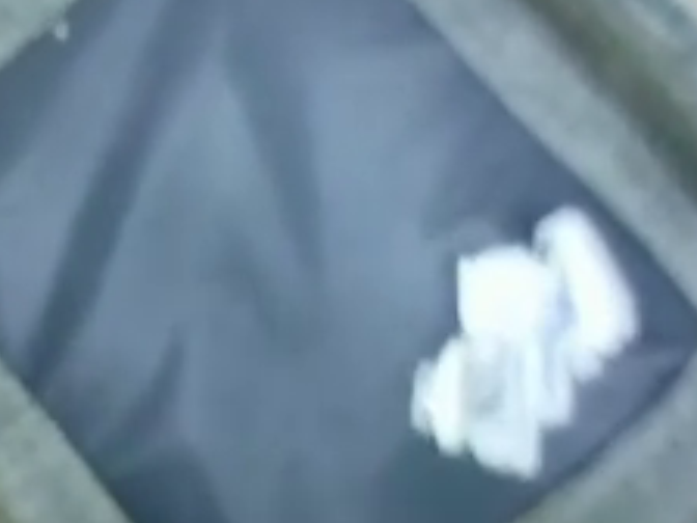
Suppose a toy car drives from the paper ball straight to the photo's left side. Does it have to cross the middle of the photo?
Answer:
yes
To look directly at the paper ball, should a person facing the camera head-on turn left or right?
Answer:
left
